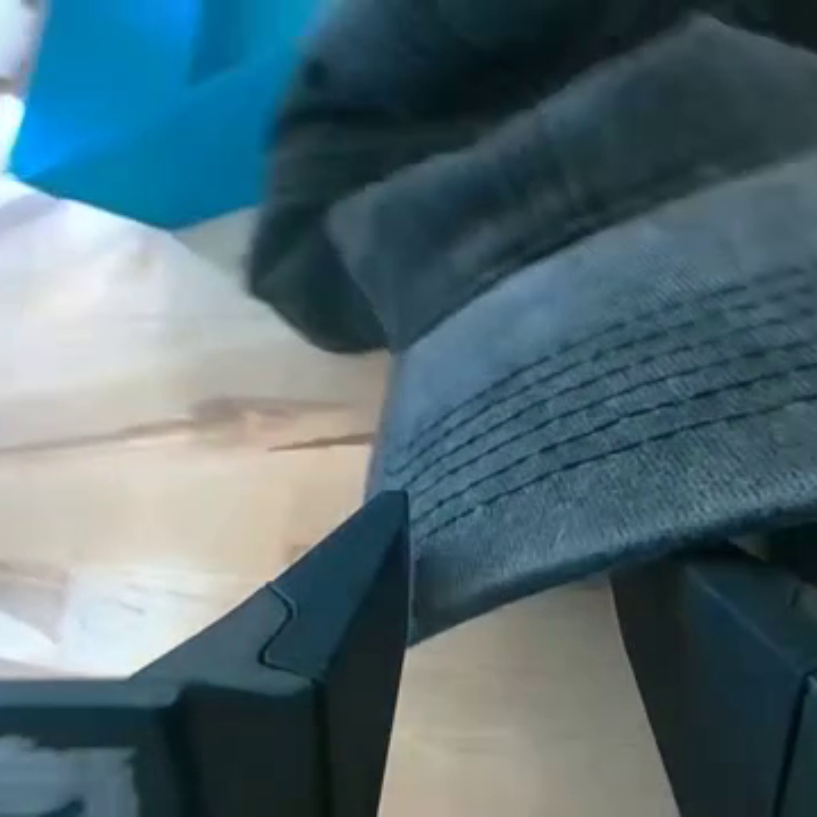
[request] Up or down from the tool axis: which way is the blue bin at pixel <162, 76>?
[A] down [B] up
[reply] [B]
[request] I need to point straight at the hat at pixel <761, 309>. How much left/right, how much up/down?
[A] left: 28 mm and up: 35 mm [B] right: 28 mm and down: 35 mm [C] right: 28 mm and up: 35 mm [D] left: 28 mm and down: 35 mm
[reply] [C]
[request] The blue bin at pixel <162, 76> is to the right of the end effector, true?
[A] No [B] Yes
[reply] [A]
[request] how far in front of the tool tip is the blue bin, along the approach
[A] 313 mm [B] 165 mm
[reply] [A]
